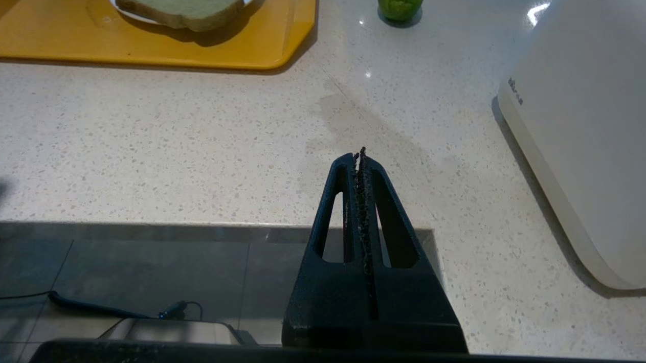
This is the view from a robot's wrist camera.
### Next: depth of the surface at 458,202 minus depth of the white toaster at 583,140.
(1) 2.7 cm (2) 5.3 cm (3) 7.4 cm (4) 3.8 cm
2

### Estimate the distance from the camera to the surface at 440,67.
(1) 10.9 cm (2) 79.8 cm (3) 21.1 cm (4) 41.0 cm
4

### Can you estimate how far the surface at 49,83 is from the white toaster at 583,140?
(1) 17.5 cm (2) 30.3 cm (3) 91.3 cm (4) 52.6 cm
4

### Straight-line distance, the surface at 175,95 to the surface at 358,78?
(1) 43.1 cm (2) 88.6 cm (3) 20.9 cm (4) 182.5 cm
3

